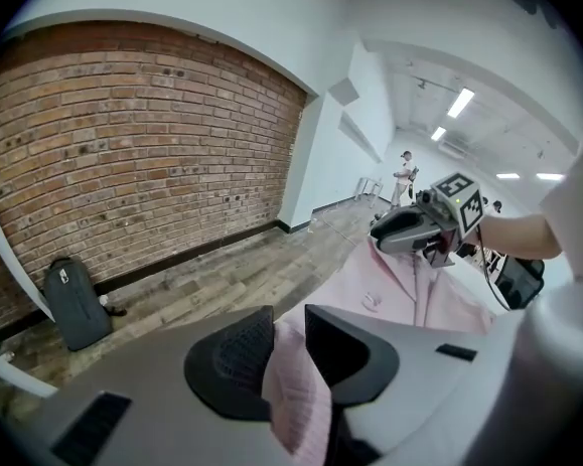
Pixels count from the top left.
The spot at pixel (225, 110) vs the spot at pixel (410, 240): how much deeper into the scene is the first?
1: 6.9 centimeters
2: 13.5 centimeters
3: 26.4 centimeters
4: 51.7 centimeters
4: 51.7 centimeters
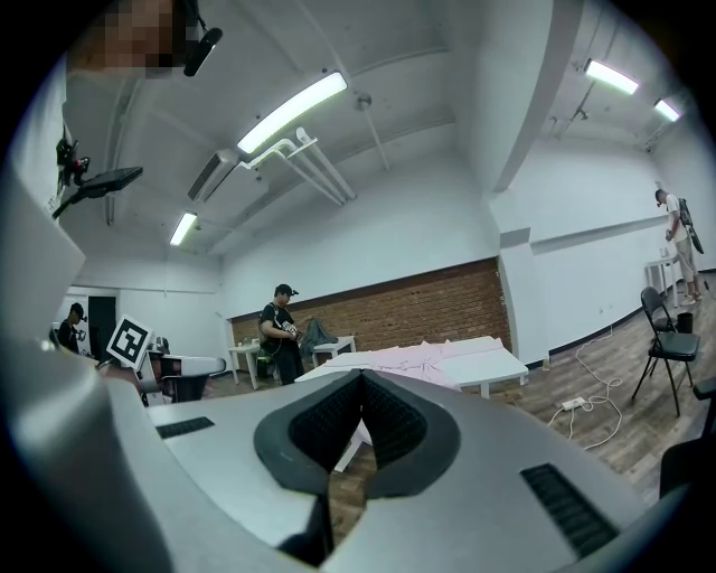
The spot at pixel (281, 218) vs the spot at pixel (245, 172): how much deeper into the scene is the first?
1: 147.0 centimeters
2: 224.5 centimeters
1: 147.0 centimeters
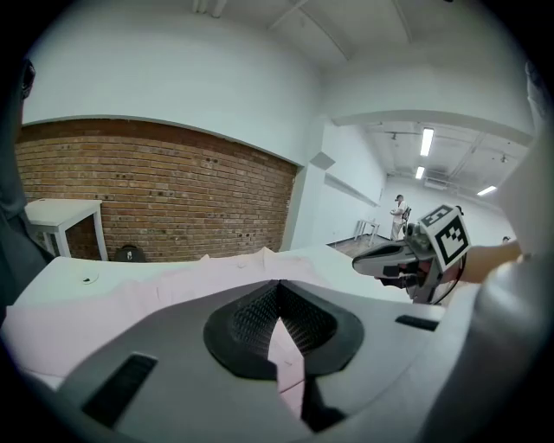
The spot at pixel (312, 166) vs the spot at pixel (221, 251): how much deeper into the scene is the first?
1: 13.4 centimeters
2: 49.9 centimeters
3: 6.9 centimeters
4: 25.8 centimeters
4: 25.8 centimeters
